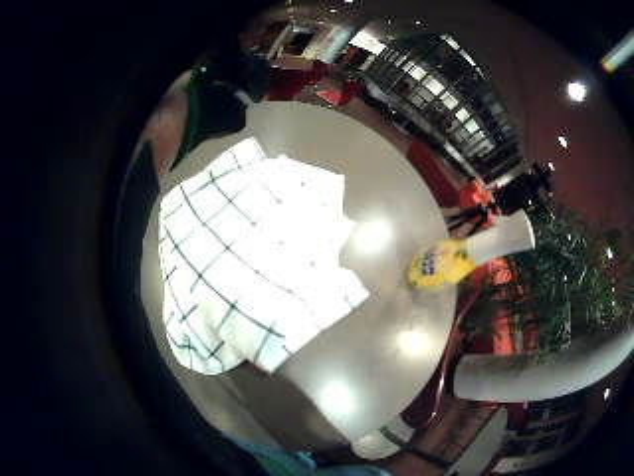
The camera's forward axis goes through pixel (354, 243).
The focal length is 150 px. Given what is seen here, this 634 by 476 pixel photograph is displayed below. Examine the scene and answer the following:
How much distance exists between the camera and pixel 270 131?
0.307 meters

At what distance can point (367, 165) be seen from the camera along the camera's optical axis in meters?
0.400

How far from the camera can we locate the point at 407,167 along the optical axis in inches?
19.31

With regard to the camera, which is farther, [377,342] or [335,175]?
[335,175]

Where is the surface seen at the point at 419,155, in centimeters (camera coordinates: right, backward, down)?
(41.8, -83.6, -56.9)

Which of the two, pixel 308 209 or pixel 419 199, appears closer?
pixel 308 209

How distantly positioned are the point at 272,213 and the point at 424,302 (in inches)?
14.39

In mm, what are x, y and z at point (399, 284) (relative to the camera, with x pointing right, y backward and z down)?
(92, -298, 86)

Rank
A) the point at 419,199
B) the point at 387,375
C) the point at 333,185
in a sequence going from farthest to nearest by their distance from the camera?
the point at 419,199, the point at 333,185, the point at 387,375

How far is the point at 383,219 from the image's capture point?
13.64 inches

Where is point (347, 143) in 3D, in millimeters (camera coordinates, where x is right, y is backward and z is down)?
(-21, -406, -306)

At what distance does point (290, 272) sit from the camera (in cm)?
20.9

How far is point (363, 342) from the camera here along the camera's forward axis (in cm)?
22.3

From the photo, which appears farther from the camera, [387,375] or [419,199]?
[419,199]

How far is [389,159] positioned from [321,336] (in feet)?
1.727

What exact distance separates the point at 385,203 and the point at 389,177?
11.0cm

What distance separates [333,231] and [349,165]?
0.689ft

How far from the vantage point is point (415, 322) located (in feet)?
0.932

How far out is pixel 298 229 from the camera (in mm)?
241

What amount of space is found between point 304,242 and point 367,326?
17.8 centimetres

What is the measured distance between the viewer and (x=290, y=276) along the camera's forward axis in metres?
0.207

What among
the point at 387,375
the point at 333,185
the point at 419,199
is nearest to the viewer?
the point at 387,375

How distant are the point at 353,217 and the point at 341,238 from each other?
0.066 m
